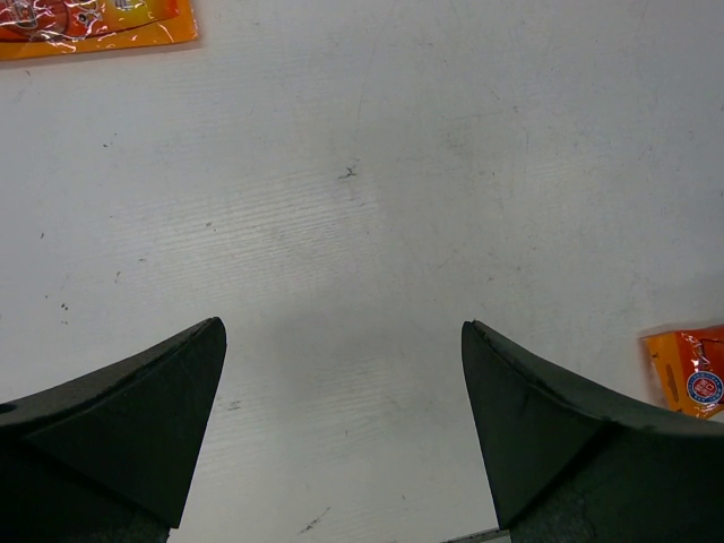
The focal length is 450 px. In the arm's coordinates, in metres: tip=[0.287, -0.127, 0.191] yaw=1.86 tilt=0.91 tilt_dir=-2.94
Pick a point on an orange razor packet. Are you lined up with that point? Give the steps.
Orange razor packet: pixel (36, 27)
Spot straight below the gripper: (327, 305)
Gap right in the picture ≈ -0.190 m
Gap up in the picture ≈ 0.178 m
Picture right, in the arm's axes = (cos(yaw), sin(yaw)) = (cos(1.86), sin(1.86)) = (-0.285, 0.958)
Picture up, in the arm's axes = (-sin(yaw), cos(yaw)) = (-0.958, -0.285)
Move = gap right * picture right + gap up * picture up = -0.190 * (-0.285, 0.958) + 0.178 * (-0.958, -0.285) = (-0.116, -0.233) m
New position = tip + move = (0.287, -0.127) + (-0.116, -0.233) = (0.171, -0.360) m
Distance to move = sqrt((-0.116)^2 + (-0.233)^2) = 0.260 m
Lined up (within 0.02 m)? 0.260 >= 0.02, so no
